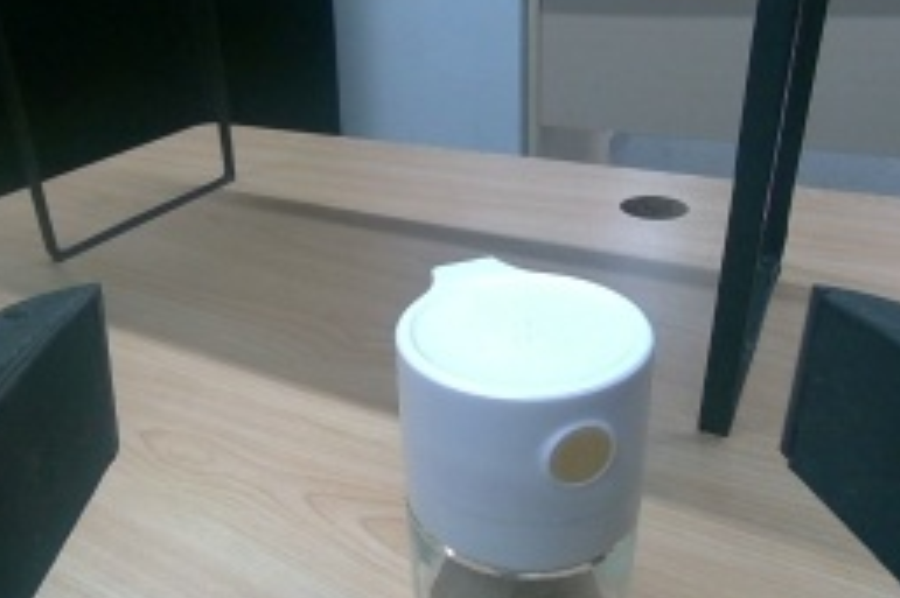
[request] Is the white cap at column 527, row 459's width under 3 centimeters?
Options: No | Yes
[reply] No
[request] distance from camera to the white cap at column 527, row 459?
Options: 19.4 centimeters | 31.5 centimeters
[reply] 19.4 centimeters
